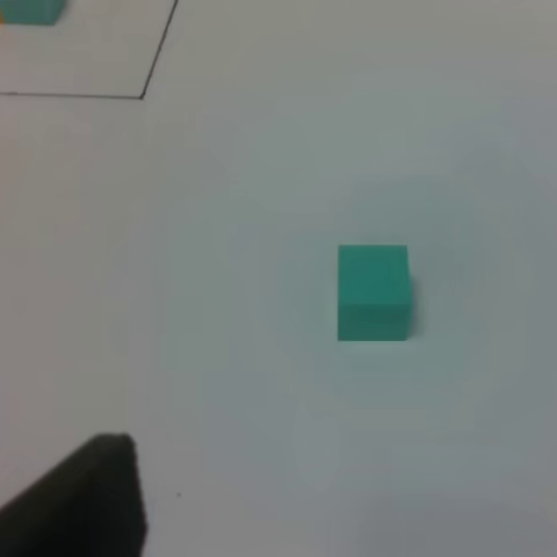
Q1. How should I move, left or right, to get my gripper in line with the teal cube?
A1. For the teal cube, it's right.

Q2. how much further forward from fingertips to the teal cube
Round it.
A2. The teal cube is 25 cm ahead.

